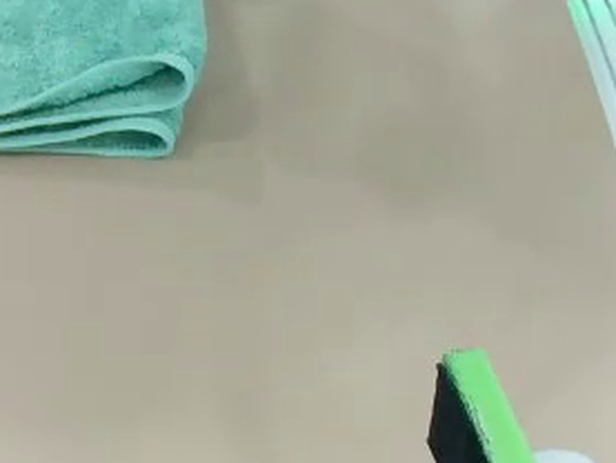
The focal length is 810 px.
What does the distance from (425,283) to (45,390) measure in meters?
0.197

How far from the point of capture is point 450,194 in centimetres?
44.9

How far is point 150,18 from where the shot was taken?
1.482 ft

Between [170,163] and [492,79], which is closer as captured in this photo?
[170,163]

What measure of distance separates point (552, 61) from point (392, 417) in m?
0.276

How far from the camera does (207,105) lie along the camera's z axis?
446 millimetres

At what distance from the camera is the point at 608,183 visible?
1.565 feet

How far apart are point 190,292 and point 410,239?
0.398 feet

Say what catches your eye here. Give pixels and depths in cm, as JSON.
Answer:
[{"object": "towel", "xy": [43, 32], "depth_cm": 45.0}]

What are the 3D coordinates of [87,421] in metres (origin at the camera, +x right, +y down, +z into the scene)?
(-0.097, 0.087, 0.348)

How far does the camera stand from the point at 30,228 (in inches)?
15.26

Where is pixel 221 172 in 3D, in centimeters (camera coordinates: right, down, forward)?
(-4.6, -3.1, 42.7)

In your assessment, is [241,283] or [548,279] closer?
[241,283]

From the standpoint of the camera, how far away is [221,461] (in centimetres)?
35.2

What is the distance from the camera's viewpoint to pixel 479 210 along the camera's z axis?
1.467 feet

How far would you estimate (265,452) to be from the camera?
358 mm

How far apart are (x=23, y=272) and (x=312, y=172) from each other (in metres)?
0.163
